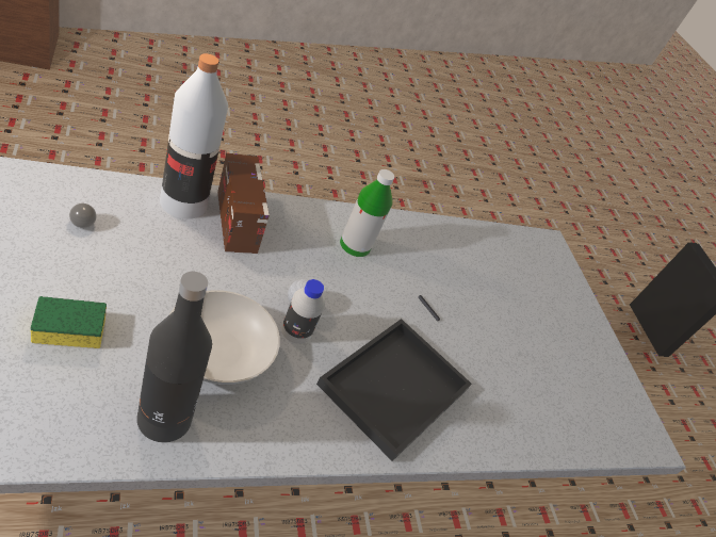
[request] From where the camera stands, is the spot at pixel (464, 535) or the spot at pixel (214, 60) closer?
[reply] the spot at pixel (214, 60)
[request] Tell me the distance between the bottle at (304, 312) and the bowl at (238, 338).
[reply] 12.0 centimeters
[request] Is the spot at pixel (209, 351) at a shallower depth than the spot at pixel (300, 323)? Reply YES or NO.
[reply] YES
